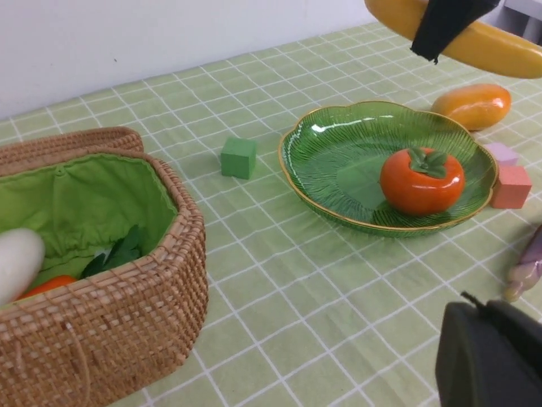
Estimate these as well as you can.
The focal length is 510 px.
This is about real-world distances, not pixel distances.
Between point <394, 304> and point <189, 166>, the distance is 0.297m.
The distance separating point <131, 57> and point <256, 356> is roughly 0.520m.
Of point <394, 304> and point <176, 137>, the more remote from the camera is point <176, 137>.
